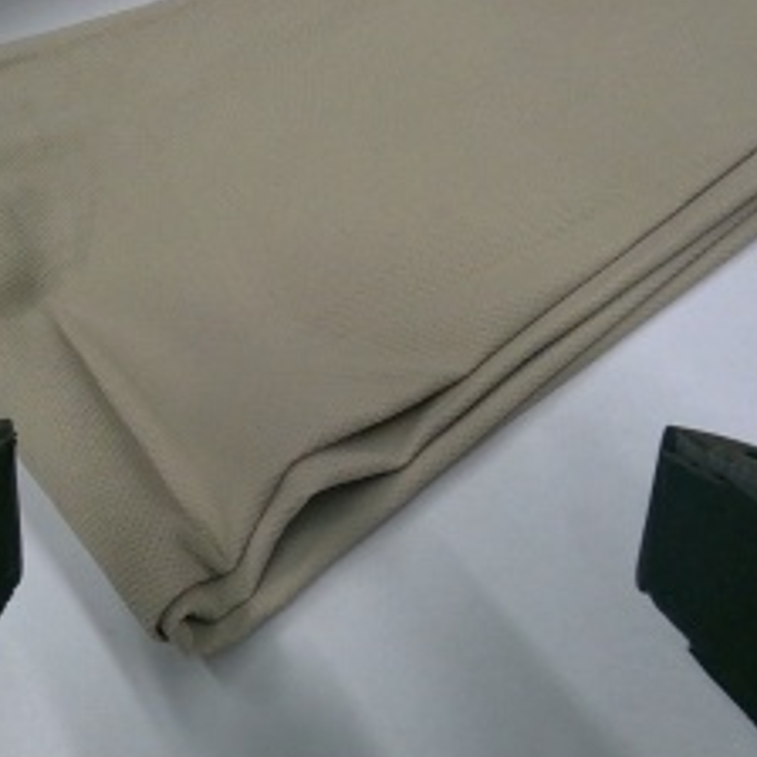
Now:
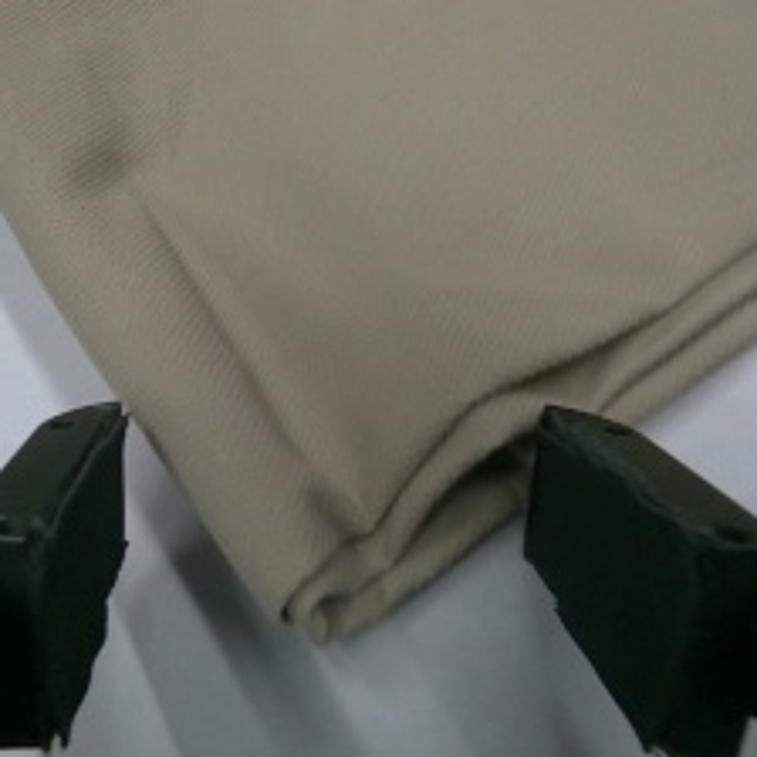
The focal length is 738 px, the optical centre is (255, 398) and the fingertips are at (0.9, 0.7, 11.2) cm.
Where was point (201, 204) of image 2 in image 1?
[101, 317]
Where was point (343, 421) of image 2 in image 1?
[204, 483]
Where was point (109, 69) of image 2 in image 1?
[26, 210]
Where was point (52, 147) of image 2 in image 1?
out of view
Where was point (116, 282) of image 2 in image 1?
[31, 387]
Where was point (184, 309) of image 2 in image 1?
[83, 400]
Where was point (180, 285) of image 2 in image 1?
[81, 382]
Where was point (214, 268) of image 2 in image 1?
[111, 369]
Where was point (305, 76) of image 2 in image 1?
[188, 204]
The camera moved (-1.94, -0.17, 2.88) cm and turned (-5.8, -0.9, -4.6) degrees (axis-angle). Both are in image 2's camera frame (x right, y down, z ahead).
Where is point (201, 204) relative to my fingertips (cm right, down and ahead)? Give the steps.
In image 1: (101, 317)
Lens distortion: small
With the camera's turn undone = (101, 317) rotated by (5.8, 0.9, 4.6) degrees = (121, 229)
Shift in x = 121 - 201 = -80 px
Pixels from centre = 121 - 255 = -134 px
Depth = (focal length × move right - pixels from centre × move ahead) / shift = (738 × (-1.94) - (-134) × 2.88) / (-80) = (-1431.72 - (-385.92)) / (-80) = -1045.8 / (-80) = 13.1 cm
Right of the camera = (x - centre x) × depth / focal length = (201 - 255) × 13.1 / 738 = -1.0 cm
Down from the camera = (y - centre y) × depth / focal length = (204 - 398) × 13.1 / 738 = -3.4 cm
Offset = (right, down, depth) - fingertips = (-1.0, -3.4, 13.1) - (0.9, 0.7, 11.2) = (-1.9, -4.1, 1.9) cm
Between the fingers? no
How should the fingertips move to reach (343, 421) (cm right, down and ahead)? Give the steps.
In image 1: (204, 483)
Lens distortion: small
With the camera's turn undone = (204, 483) rotated by (5.8, 0.9, 4.6) degrees = (212, 404)
Shift in x = 212 - 343 = -131 px
Pixels from centre = 212 - 255 = -43 px
Depth = (focal length × move right - pixels from centre × move ahead) / shift = (738 × (-1.94) - (-43) × 2.88) / (-131) = (-1431.72 - (-123.84)) / (-131) = -1307.88 / (-131) = 10.0 cm
Right of the camera = (x - centre x) × depth / focal length = (343 - 255) × 10.0 / 738 = 1.2 cm
Down from the camera = (y - centre y) × depth / focal length = (421 - 398) × 10.0 / 738 = 0.3 cm
Offset = (right, down, depth) - fingertips = (1.2, 0.3, 10.0) - (0.9, 0.7, 11.2) = (0.3, -0.4, -1.2) cm
Between the fingers? yes
